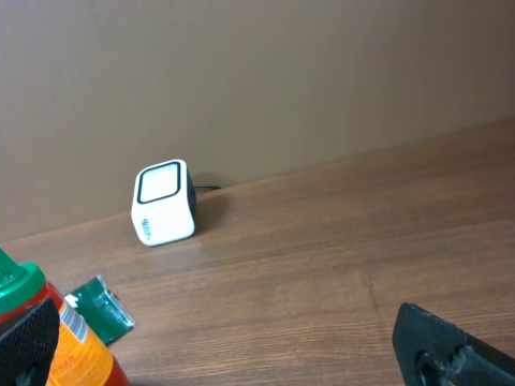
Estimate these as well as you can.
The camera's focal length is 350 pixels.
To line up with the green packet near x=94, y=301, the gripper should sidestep left.
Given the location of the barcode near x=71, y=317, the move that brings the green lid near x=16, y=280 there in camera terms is 2 cm to the right, 3 cm down and 2 cm forward.
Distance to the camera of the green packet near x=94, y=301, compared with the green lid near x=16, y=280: farther.
